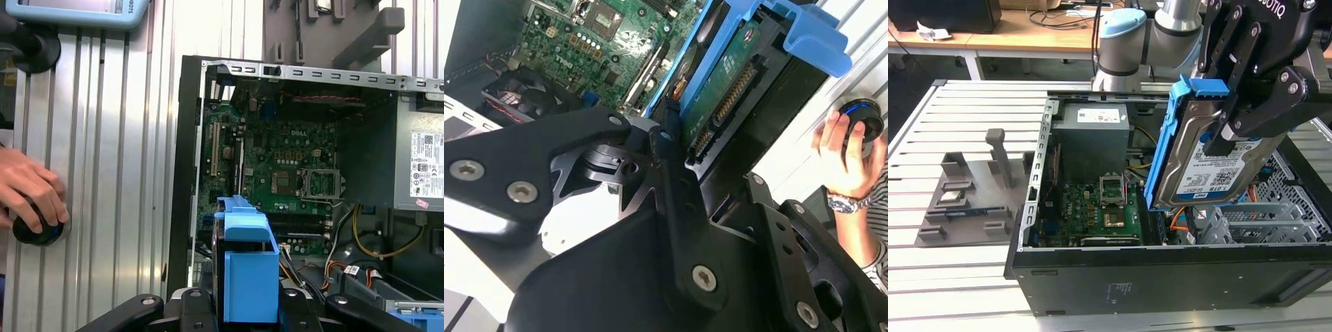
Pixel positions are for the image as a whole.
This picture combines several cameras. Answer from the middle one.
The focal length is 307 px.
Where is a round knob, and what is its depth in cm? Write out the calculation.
Location: (863, 112)
Opposite edges: (856, 99), (869, 143)
Size in the image = sqrt((869 - 856)^2 + (143 - 99)^2) = 46 px
Real size: about 6.5 cm
Depth = focal length * real size / size in the image = 307 * 6.5 / 46 = 43.4 cm
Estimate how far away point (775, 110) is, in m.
0.11
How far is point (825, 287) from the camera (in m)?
0.10
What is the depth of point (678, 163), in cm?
9.9
